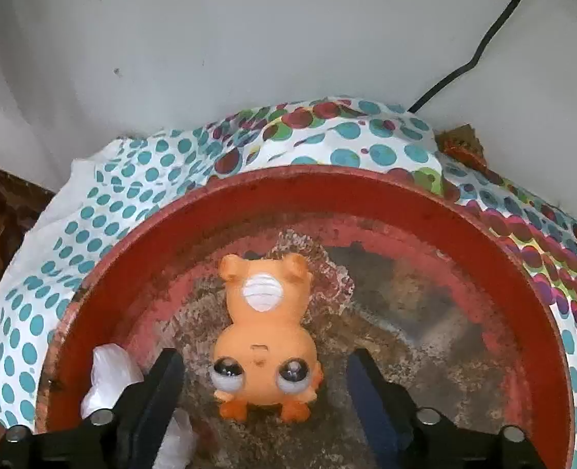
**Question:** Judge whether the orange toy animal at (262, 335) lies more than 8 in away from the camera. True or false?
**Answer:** False

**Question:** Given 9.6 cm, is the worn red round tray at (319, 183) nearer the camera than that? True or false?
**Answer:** False

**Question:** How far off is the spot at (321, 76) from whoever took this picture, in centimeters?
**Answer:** It's 33.6 cm away.

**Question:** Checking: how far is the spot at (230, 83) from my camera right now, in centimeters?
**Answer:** I'd estimate 38.7 cm.

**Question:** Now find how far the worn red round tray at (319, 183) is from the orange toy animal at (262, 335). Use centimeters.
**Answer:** My estimate is 12.2 cm.

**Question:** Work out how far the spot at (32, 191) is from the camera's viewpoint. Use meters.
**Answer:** Approximately 0.936 m.

